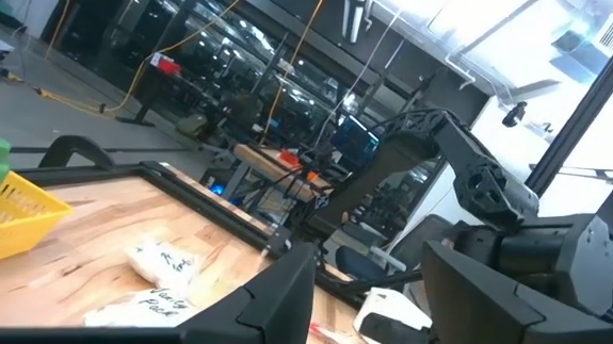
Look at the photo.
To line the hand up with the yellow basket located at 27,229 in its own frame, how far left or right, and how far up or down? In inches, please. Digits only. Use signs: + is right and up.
(-12.2, -3.4)
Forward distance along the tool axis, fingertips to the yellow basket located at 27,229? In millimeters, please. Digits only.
196
